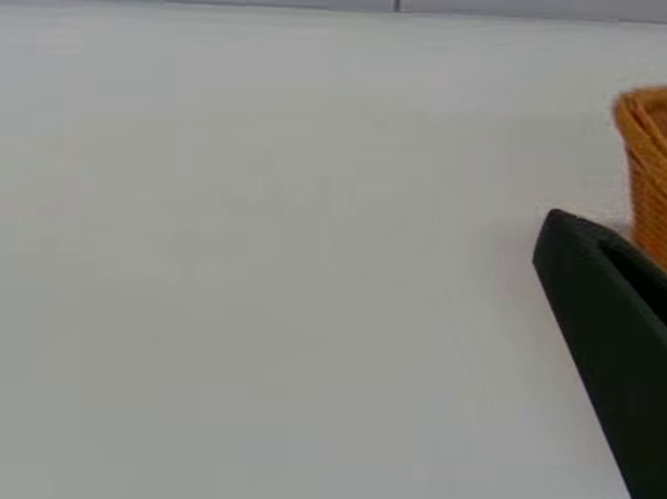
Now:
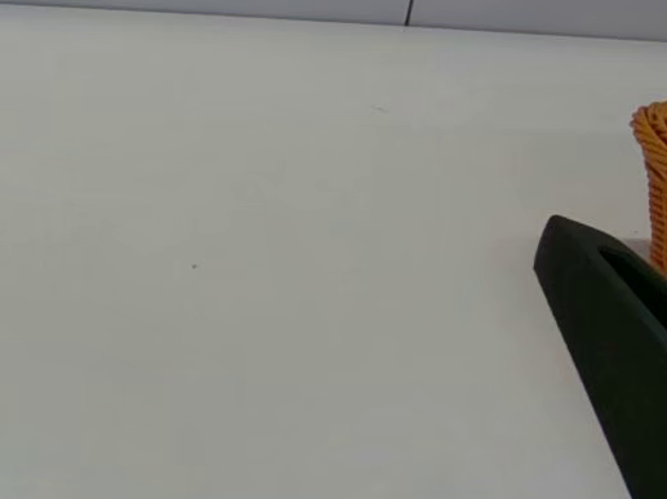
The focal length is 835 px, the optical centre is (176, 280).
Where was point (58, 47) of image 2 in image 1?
[51, 39]
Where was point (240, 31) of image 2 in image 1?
[231, 20]
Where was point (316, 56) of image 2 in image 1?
[306, 44]
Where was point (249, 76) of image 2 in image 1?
[240, 66]
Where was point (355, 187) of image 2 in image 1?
[344, 175]
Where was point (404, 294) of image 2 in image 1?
[392, 280]
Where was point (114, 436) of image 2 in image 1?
[112, 423]
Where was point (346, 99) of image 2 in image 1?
[335, 87]
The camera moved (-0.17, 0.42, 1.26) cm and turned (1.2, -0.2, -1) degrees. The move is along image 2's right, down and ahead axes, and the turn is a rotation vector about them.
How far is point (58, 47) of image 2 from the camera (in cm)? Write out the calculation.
Match in image 1: (51, 39)
Lens distortion: small
With the camera's turn undone = (51, 39) rotated by (-1.2, 0.2, 1) degrees = (59, 56)
Parallax in y = 56 − 47 = 9 px, too small to triangulate
Estimated depth ≈ 62.6 cm
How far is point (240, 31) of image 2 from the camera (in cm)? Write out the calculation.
Match in image 1: (231, 20)
Lens distortion: small
With the camera's turn undone = (231, 20) rotated by (-1.2, 0.2, 1) degrees = (238, 40)
Parallax in y = 40 − 31 = 9 px, too small to triangulate
Estimated depth ≈ 66.8 cm
